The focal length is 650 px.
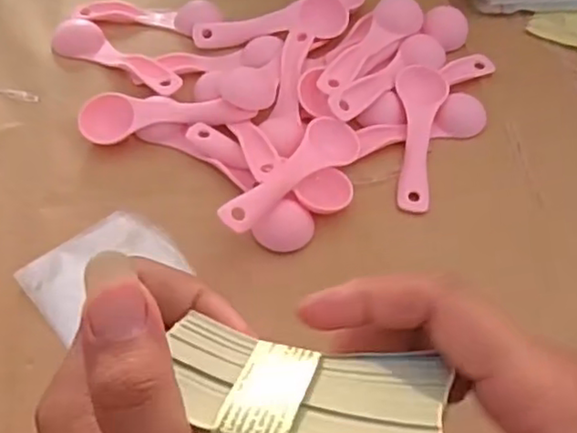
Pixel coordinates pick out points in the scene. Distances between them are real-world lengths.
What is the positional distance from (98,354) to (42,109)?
311mm

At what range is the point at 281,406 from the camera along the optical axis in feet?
0.626

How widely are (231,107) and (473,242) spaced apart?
0.579ft

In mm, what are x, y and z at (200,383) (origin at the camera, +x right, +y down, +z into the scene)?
(-26, 50, 198)

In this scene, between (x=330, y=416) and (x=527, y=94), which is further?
(x=527, y=94)

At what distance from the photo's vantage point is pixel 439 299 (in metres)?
0.204

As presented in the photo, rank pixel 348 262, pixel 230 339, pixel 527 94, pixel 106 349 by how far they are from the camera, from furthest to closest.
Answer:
pixel 527 94, pixel 348 262, pixel 230 339, pixel 106 349

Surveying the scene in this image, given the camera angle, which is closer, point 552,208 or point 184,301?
point 184,301

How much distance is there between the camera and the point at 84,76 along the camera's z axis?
462mm

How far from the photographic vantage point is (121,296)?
0.187m

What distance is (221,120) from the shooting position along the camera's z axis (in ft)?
1.409

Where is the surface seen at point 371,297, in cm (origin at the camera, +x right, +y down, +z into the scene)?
(2.7, 2.7, 21.4)

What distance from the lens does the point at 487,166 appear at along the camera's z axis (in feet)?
1.378

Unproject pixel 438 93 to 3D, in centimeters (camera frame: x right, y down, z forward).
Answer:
(10.4, -8.5, 44.3)

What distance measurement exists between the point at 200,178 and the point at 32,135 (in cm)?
12.2

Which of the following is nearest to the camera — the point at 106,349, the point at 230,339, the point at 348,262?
the point at 106,349

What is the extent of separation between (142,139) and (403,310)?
0.884 feet

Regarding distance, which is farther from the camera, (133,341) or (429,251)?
(429,251)

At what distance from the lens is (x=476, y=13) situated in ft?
1.677

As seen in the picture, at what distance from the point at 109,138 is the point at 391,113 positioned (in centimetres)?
18.4

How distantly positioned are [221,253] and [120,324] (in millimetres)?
202

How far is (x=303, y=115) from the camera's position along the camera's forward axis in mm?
437

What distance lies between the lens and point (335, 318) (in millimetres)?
223
